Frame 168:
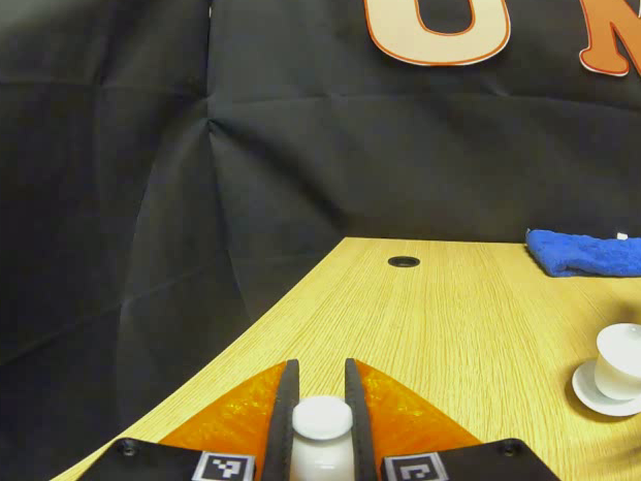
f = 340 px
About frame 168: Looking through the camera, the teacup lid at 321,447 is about 8.9 cm away.
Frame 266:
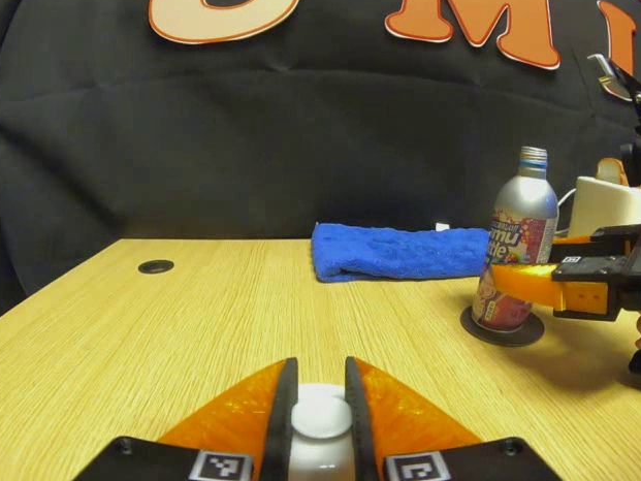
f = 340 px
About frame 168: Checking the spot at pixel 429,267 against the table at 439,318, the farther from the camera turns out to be the spot at pixel 429,267.
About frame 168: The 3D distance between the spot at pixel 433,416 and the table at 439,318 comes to 28.0 cm.
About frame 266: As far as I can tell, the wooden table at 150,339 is 27.6 cm from the camera.
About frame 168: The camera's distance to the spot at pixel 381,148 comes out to 60.2 cm.
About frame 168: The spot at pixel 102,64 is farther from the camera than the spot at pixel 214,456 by 28.9 cm.
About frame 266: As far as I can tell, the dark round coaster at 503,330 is 28.7 cm from the camera.
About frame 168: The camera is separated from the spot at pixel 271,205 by 67.7 cm.
